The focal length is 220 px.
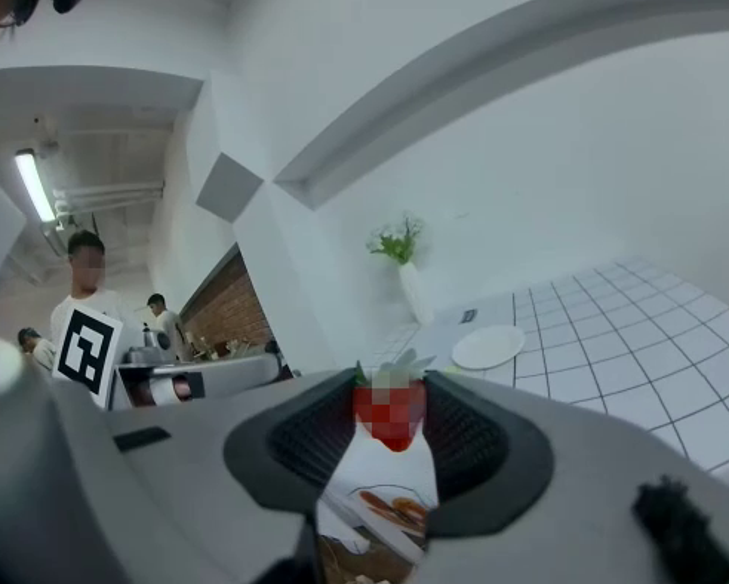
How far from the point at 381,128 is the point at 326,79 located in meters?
0.252

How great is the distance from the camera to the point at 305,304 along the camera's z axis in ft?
2.838

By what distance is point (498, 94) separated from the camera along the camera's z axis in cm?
41.4

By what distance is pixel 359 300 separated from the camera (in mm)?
970

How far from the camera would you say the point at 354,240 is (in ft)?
2.880

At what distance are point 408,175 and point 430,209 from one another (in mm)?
139

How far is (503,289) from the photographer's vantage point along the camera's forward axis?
623 mm

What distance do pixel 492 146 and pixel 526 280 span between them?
1.374ft

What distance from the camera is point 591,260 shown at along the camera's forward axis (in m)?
0.439

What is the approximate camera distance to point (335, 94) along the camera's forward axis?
0.538m

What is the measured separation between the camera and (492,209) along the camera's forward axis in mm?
559

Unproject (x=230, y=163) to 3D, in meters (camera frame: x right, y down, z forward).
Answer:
(-0.532, -0.471, 0.718)

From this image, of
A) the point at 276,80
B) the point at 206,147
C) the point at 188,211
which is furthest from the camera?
the point at 188,211

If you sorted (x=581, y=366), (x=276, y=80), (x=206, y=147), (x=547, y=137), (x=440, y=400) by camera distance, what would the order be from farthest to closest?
(x=206, y=147), (x=276, y=80), (x=547, y=137), (x=581, y=366), (x=440, y=400)

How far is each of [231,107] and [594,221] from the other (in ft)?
4.563

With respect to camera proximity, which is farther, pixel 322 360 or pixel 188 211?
pixel 188 211

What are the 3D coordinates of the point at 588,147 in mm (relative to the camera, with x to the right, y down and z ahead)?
(591, -364, 337)

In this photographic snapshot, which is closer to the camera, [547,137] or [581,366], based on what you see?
[581,366]

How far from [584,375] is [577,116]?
25.45 inches

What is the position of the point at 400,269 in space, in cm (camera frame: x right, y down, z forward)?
(11.3, -7.1, 68.7)

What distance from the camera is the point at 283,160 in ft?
2.444

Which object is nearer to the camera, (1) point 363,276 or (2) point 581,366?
(2) point 581,366

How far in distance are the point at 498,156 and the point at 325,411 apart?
70.9 centimetres
